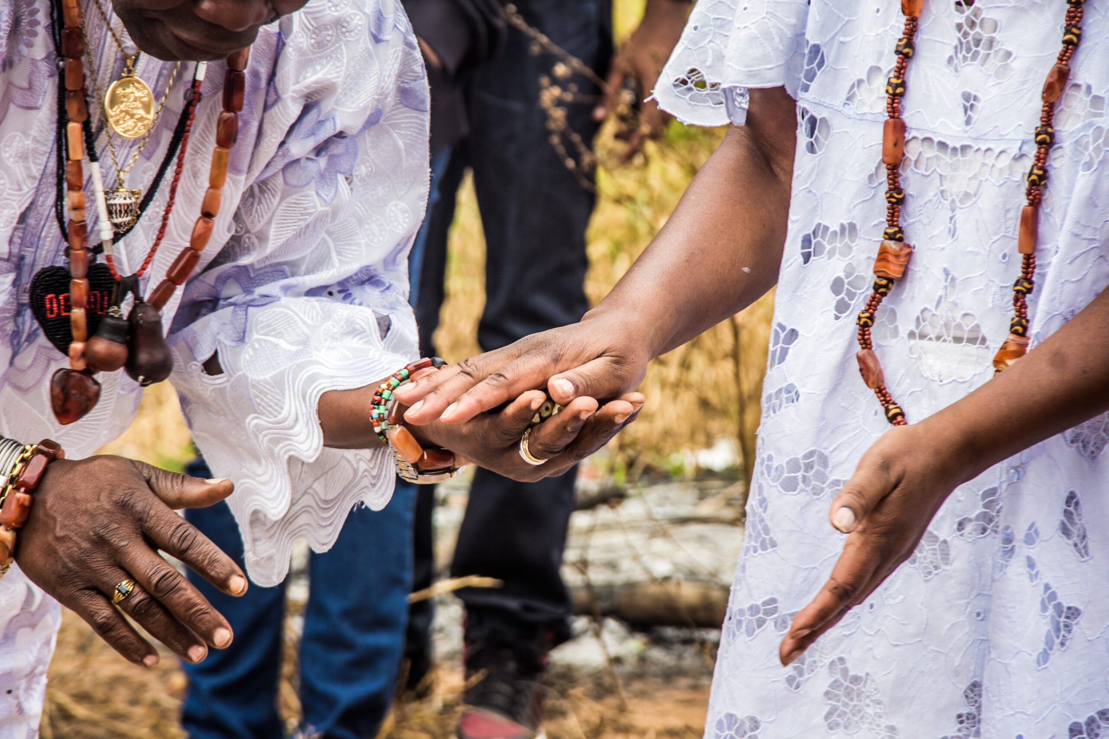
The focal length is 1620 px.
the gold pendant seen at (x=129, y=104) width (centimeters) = 3.3
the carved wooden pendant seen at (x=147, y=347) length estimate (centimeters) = 5.5
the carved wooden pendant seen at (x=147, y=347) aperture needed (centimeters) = 2.8
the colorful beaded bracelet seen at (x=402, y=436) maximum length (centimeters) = 7.9
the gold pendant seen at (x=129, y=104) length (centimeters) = 5.4
